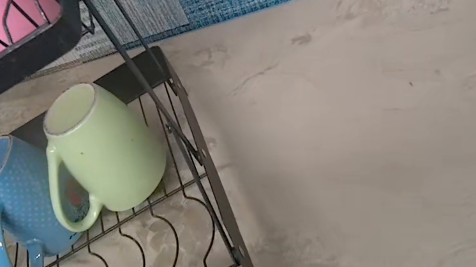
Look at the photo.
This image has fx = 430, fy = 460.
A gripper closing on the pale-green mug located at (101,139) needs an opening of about 9.5 cm.
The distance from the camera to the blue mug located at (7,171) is 37.5 cm.
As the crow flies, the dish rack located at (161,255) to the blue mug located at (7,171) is 15.3 cm.
